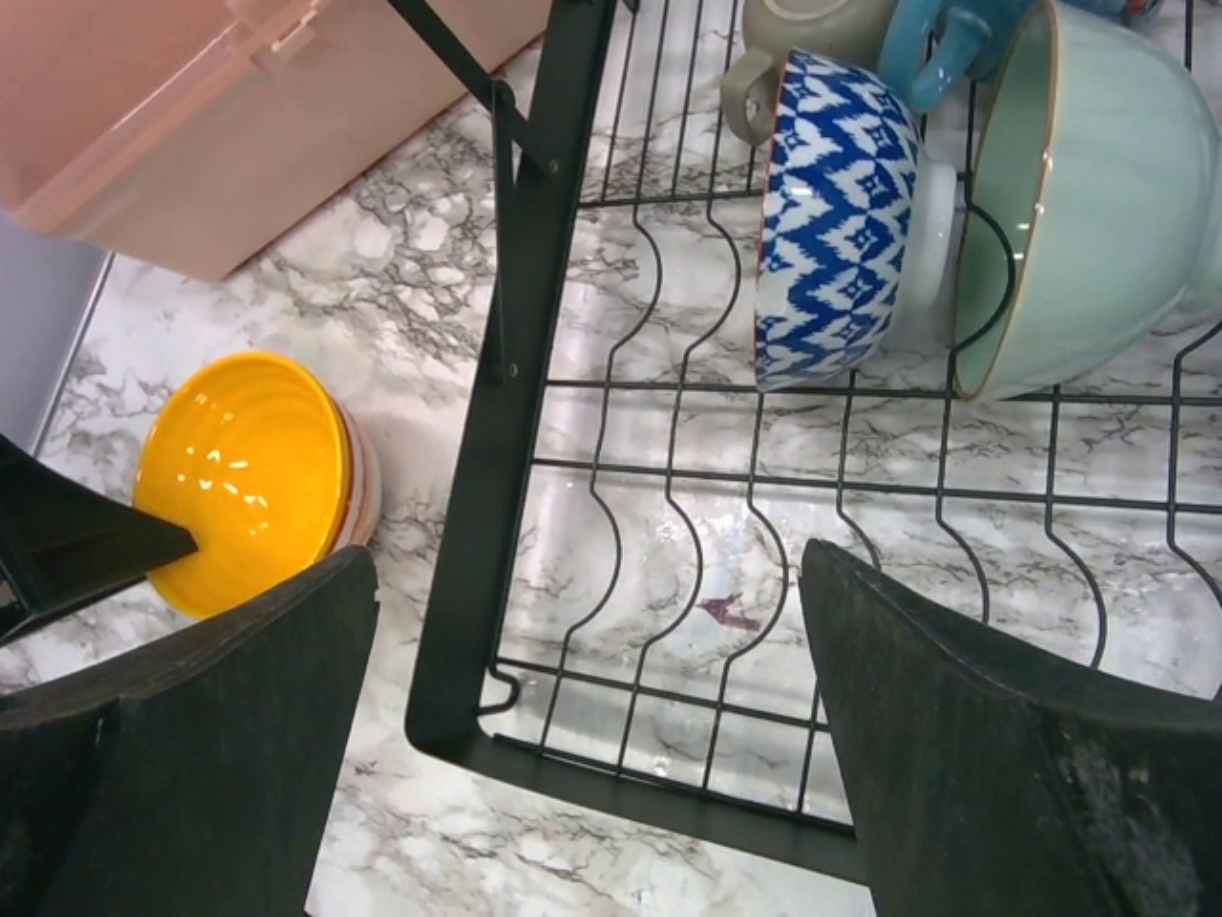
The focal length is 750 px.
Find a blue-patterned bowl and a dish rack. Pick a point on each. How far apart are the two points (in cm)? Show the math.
Blue-patterned bowl: at (854, 182), depth ~ 21.5 cm
Dish rack: at (613, 663), depth ~ 33.2 cm
Gap across the image ~ 18.4 cm
Depth gap = 33.2 - 21.5 = 11.7 cm
Straight-line distance = sqrt(gap across the image**2 + depth gap**2) = sqrt(18.4**2 + 11.7**2) = 21.8 cm
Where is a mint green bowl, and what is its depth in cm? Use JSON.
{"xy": [1096, 167], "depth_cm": 18.4}
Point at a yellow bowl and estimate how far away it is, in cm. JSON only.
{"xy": [243, 459], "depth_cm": 38.7}
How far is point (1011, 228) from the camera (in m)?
0.278
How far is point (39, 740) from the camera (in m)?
0.063
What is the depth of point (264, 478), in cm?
38.9
